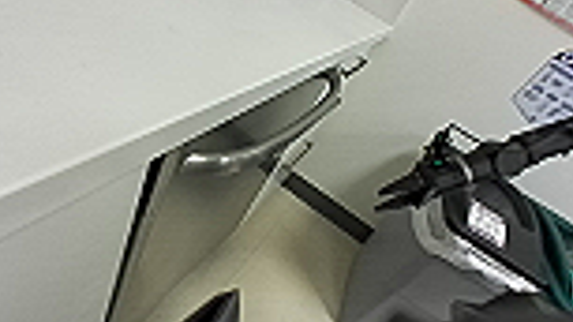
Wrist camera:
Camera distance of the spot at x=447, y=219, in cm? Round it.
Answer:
About 86 cm.
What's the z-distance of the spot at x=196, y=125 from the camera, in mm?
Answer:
340 mm or so.
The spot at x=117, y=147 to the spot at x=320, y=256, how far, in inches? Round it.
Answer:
It comes to 52 in.
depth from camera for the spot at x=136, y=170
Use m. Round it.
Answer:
I'd estimate 0.35 m.
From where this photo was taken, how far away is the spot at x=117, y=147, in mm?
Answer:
Roughly 255 mm from the viewpoint.
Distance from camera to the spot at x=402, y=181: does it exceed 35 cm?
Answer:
yes
